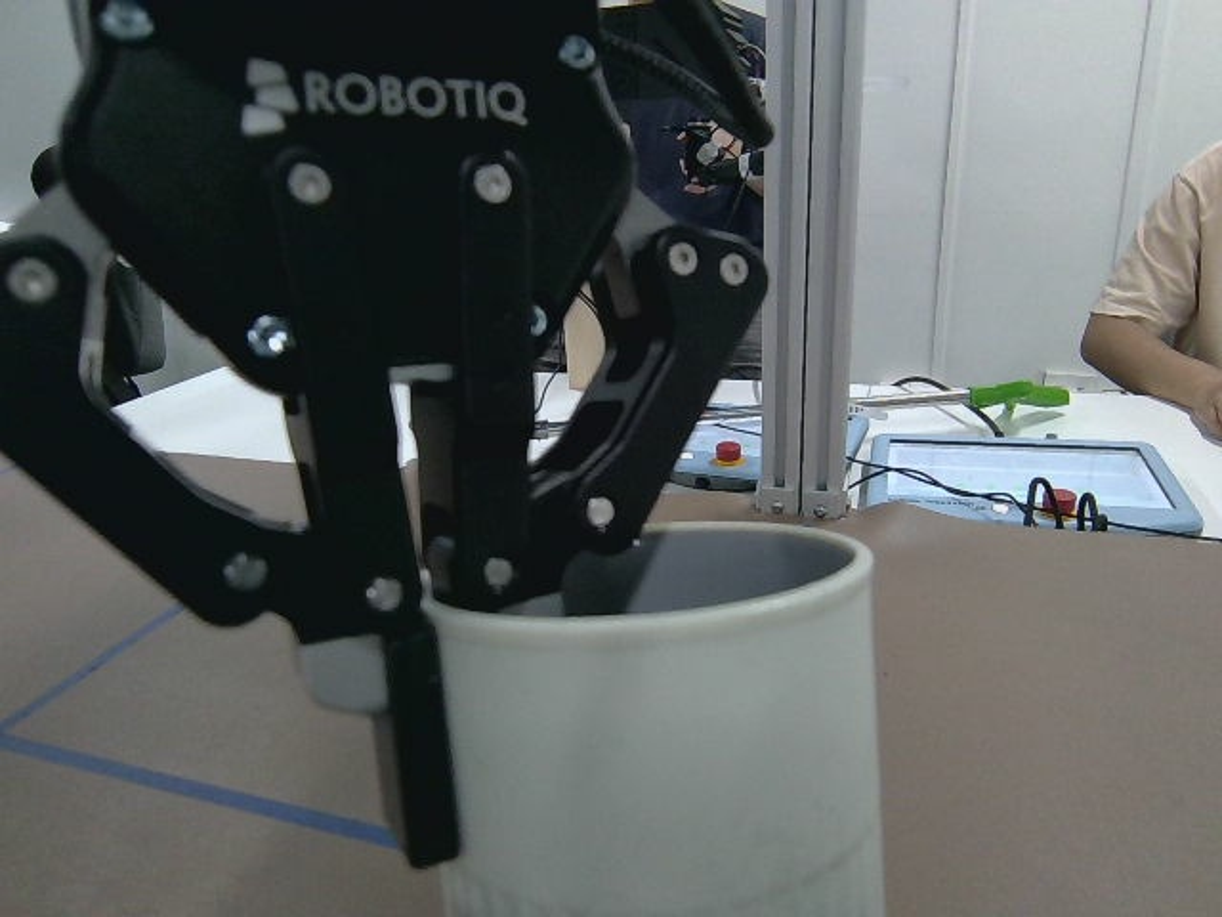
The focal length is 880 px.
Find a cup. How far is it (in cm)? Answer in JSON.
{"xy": [663, 736], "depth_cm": 13.1}
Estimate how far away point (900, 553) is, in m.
0.631
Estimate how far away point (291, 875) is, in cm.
38.9
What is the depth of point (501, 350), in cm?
14.3
